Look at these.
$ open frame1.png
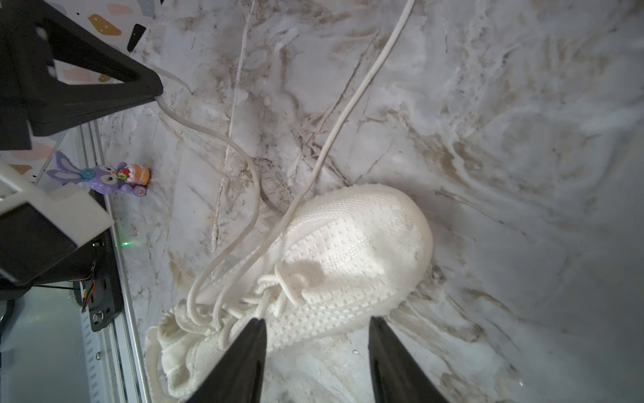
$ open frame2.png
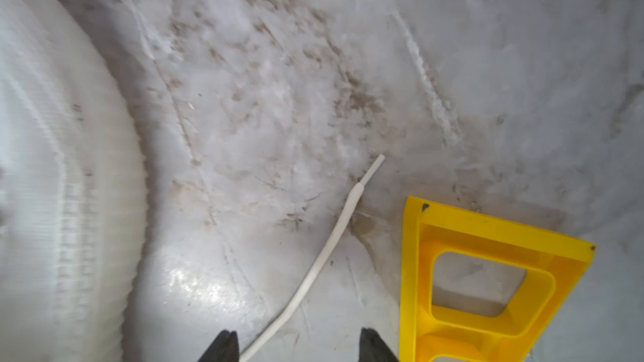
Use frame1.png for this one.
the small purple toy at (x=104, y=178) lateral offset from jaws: 268 mm left.
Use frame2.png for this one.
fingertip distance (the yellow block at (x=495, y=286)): 125 mm.
